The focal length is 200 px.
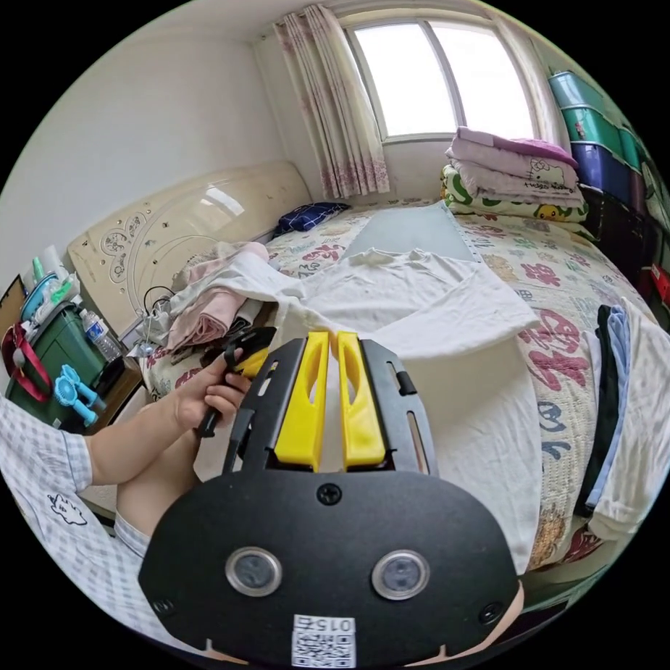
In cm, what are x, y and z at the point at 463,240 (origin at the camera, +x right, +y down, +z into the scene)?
(52.8, -38.3, 68.4)

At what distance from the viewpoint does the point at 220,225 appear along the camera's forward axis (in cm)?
117.3

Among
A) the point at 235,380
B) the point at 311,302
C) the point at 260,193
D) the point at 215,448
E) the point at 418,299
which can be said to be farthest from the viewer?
the point at 260,193

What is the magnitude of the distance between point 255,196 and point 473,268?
1698 mm

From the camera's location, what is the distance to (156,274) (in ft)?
2.746

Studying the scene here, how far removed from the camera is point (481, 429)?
0.734 ft

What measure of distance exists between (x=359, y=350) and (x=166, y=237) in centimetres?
138.8

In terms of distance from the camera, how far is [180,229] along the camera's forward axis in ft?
3.069

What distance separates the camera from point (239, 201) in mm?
1287

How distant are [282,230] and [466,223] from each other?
4.303ft

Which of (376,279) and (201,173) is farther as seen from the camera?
(201,173)

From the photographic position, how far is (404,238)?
0.800 m

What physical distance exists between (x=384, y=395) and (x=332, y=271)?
2.097 feet

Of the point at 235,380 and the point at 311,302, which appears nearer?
the point at 235,380

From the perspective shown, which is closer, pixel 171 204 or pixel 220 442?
pixel 220 442

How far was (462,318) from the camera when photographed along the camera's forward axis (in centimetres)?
36.9

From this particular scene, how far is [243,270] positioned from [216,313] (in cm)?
18.5

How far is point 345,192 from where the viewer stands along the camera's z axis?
1.686 meters

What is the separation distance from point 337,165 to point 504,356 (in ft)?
6.721

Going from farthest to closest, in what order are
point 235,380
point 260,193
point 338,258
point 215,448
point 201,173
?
point 260,193 → point 201,173 → point 338,258 → point 215,448 → point 235,380

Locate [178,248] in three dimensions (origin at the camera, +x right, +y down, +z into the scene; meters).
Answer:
(-0.933, -0.520, 0.936)

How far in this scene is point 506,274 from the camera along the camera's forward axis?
48.0 centimetres

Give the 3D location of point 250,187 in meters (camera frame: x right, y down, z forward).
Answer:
(-0.707, -1.240, 1.358)
